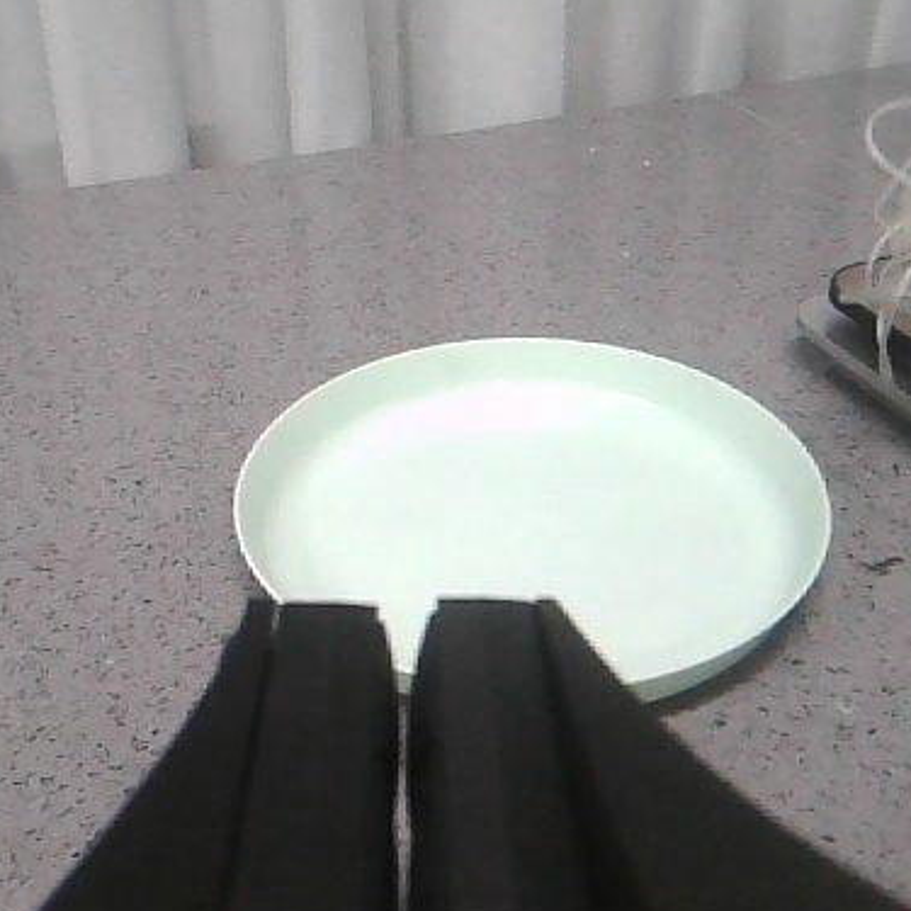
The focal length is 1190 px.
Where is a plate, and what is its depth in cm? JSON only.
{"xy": [596, 477], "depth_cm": 40.2}
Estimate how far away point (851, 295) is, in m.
0.440
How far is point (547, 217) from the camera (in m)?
0.607
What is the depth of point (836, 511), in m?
0.387
